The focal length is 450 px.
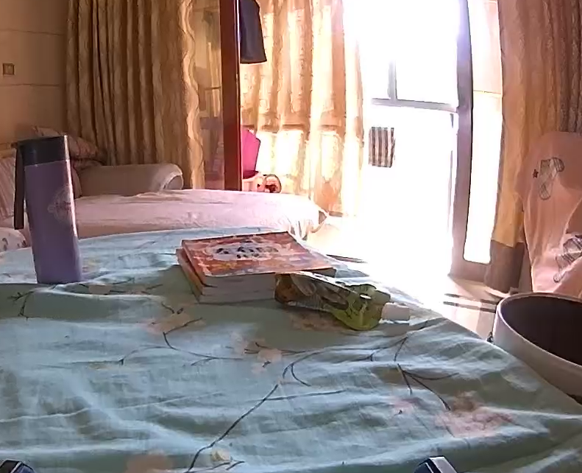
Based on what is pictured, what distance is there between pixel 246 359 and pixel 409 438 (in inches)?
6.13

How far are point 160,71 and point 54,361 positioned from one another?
2535 mm

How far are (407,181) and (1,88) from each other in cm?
303.7

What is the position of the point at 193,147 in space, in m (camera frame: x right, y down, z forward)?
(-0.561, -0.538, 2.627)

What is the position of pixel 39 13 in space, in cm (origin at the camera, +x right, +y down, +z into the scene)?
(-160.4, -164.1, 251.9)

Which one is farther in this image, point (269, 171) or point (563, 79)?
point (269, 171)

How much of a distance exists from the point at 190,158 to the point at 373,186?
1.685 metres

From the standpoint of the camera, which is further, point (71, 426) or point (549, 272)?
point (549, 272)

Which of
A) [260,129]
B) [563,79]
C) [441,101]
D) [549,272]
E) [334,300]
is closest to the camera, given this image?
[334,300]

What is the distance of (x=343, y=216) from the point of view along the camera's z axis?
3.806 m

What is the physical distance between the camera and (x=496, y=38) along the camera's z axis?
2063mm

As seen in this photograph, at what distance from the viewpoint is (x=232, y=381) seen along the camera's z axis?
0.325m

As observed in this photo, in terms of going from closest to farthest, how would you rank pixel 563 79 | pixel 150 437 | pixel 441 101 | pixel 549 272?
pixel 150 437, pixel 549 272, pixel 563 79, pixel 441 101

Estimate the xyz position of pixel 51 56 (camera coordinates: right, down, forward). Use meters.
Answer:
(-1.570, -1.341, 2.677)

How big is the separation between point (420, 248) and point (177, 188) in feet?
5.275

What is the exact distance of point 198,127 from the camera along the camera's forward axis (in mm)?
2652

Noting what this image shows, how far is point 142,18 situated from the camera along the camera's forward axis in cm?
249.0

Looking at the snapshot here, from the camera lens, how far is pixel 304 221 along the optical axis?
2105 mm

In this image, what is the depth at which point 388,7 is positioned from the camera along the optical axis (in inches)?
135.72

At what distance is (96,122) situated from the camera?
2.793 meters

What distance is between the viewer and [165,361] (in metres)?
0.352

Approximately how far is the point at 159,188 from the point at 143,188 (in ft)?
0.292

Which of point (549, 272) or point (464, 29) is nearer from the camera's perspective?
point (549, 272)
